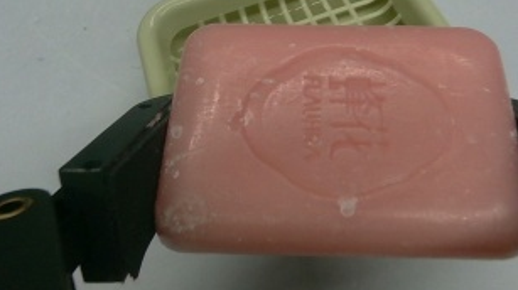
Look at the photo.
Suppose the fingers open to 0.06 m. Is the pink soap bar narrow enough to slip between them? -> Yes
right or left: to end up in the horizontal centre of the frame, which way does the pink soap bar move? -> Left
